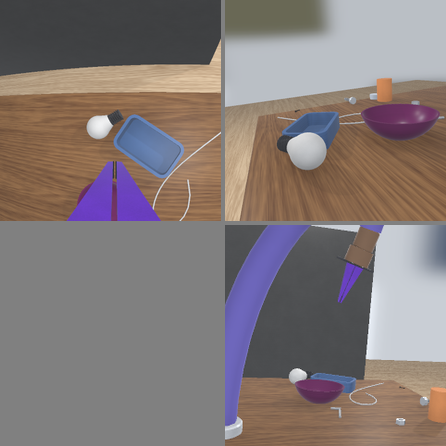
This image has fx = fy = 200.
**Guess how far the tray at column 148, row 146 is from the lens.**
Approximately 41.9 cm

**Work out how far the bulb at column 102, row 124 is from the camera's viewpoint.**
Approximately 41.3 cm

**Depth of the surface at column 141, row 177 from the viewer?**
Approximately 41.5 cm

**Looking at this photo, what's the depth of the surface at column 190, row 63?**
Approximately 103.4 cm

**How far is it from the tray at column 148, row 146 over to the bulb at column 102, row 124?**
Approximately 10.9 cm

